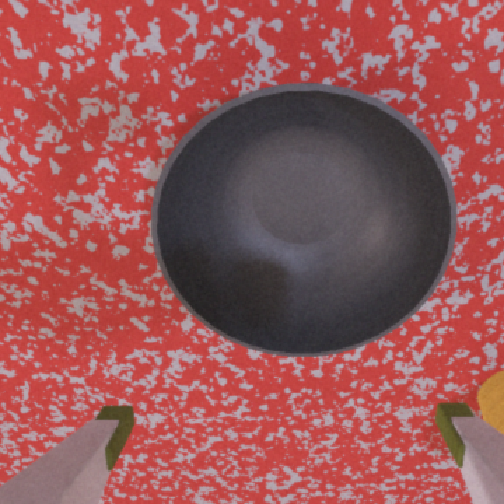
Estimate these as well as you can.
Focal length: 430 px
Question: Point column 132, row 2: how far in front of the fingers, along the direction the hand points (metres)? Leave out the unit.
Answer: 0.140

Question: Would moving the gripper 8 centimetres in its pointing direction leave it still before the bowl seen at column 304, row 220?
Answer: yep

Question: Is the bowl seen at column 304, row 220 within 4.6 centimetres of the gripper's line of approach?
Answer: yep

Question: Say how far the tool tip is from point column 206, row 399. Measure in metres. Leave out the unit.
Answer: 0.254

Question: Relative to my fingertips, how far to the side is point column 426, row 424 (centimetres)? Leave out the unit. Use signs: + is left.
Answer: -12.1

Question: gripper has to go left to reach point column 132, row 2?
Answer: yep

